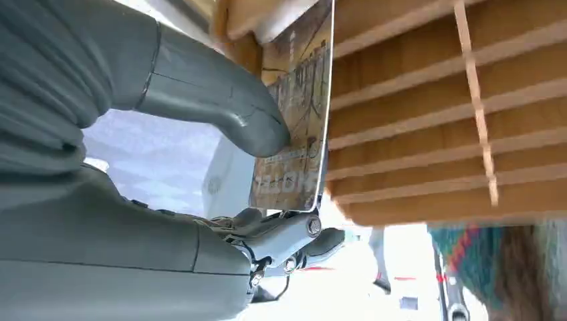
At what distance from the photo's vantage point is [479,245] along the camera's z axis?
25.69 inches

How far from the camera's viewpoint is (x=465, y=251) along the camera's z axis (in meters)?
0.672

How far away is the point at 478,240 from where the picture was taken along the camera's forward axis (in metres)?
0.655

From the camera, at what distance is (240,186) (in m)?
1.412

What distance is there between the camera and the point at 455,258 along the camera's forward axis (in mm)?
689

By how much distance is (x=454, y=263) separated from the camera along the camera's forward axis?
68.9 cm
